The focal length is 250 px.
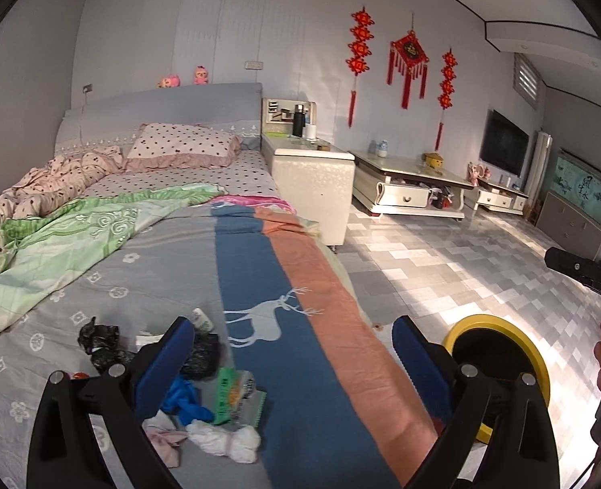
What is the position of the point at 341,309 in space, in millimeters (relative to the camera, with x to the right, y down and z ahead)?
(74, 117, 429)

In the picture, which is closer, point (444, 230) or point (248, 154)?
point (248, 154)

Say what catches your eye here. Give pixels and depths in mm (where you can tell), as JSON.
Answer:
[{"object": "dotted pillow", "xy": [180, 145], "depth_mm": 1391}, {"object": "green wrapper", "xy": [229, 397], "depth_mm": 245}, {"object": "white bedside cabinet", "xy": [313, 183], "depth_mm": 1296}, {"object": "blue glove", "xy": [184, 401], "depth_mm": 231}, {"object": "low white table", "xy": [410, 179], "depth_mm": 2090}, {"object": "green quilt", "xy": [72, 236]}]

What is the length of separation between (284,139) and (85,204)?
1302 millimetres

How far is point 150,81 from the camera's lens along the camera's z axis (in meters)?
1.596

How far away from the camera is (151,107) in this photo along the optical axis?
5.021 feet

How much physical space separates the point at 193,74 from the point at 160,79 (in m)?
0.324

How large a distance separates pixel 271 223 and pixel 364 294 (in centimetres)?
78.1

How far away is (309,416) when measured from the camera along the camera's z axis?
9.92 inches

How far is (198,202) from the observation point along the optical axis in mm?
816

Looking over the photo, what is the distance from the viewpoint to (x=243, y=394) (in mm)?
231

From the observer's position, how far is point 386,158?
2.302 meters

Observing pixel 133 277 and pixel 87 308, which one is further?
pixel 133 277

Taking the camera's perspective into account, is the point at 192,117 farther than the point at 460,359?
Yes

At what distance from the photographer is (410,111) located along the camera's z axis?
2.312 m

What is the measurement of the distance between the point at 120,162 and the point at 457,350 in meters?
1.932

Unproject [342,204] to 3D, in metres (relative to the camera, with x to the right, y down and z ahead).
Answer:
(0.243, -0.231, 1.390)

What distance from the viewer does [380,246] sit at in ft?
5.569
